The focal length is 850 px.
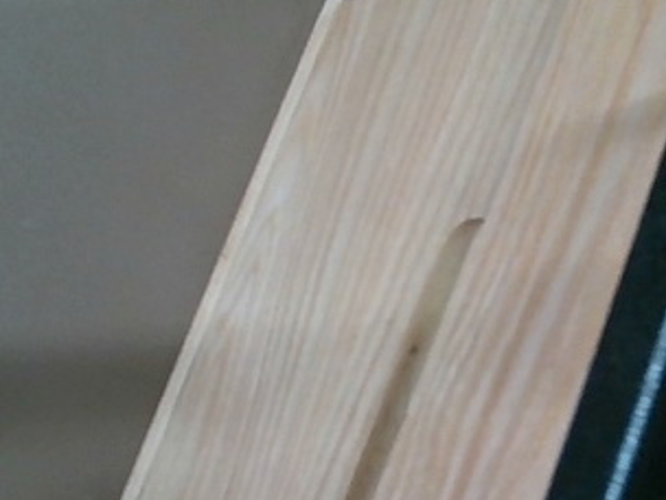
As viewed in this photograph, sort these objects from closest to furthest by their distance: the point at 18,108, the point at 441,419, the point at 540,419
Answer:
the point at 540,419 < the point at 441,419 < the point at 18,108

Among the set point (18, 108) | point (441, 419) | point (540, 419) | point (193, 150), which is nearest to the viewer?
point (540, 419)

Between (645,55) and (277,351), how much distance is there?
154 millimetres

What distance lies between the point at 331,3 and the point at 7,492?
235mm

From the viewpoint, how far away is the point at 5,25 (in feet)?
1.015

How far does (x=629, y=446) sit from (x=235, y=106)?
10.28 inches

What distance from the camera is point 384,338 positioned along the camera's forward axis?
0.249 meters

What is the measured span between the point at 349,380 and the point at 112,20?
167 mm

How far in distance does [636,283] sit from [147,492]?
246 millimetres

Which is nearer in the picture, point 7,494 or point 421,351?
point 421,351

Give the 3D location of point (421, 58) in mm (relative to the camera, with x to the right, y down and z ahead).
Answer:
(30, -64, 295)

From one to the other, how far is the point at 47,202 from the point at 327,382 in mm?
131

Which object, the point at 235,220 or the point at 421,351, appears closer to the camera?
the point at 421,351

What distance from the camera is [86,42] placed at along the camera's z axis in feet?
1.064

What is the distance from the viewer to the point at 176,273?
34.9cm

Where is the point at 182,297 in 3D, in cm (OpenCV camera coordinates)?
(-6.1, 2.0, 35.2)

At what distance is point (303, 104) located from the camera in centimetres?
35.2

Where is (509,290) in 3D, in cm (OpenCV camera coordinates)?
(4.3, 1.0, 20.7)

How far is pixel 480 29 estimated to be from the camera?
0.273m

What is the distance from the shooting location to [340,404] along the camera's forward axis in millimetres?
254

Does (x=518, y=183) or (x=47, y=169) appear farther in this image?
(x=47, y=169)

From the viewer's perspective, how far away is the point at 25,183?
31.6cm

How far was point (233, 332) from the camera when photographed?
0.325 metres
